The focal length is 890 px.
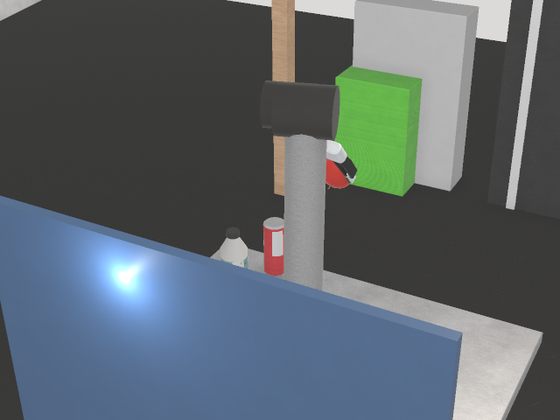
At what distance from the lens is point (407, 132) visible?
4025 millimetres

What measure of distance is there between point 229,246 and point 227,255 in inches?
0.80

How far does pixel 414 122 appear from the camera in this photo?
4.08 m

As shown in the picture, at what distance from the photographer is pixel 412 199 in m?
4.16

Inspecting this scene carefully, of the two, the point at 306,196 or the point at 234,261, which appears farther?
the point at 234,261

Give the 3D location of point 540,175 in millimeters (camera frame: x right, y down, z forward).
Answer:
(1153, -153, 3931)

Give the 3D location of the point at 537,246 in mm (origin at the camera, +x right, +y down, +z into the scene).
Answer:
(1100, 155, 3790)

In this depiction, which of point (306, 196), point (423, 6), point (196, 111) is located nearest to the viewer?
point (306, 196)

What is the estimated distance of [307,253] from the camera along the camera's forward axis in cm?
145.5

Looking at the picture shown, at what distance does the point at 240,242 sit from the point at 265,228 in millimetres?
87

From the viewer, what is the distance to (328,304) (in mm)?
1178

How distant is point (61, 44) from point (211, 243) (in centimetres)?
292.7

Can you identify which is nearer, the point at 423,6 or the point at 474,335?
the point at 474,335

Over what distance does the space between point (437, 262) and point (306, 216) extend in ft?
7.72

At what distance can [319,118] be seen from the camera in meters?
1.34

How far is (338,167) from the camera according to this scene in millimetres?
1757

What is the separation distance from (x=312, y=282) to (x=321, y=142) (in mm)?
247

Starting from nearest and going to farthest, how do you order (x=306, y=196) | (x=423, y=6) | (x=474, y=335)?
(x=306, y=196), (x=474, y=335), (x=423, y=6)

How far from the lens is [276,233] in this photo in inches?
79.34

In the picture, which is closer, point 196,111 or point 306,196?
point 306,196

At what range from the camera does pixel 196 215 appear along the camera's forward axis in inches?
159.34

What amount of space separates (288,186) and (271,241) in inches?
24.37

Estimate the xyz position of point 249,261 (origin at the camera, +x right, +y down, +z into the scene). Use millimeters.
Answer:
(-73, 123, 2136)
